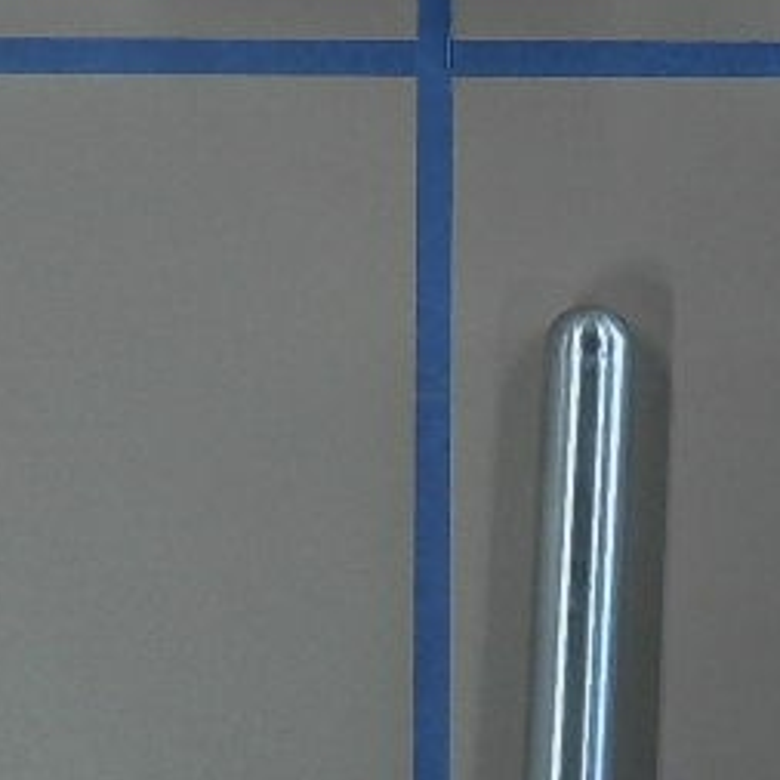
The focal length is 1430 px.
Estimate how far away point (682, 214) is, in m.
0.39
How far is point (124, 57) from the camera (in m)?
0.39
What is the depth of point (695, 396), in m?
0.39
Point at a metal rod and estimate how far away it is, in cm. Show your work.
Position in the image: (571, 722)
Edges: (536, 639), (616, 643)
Span in the image = √((616 - 536)² + (643 - 639)²) = 80 px
True span ≈ 2.1 cm
Depth = focal length × true span / span in the image = 1430 × 2.1 / 80 = 37.5 cm
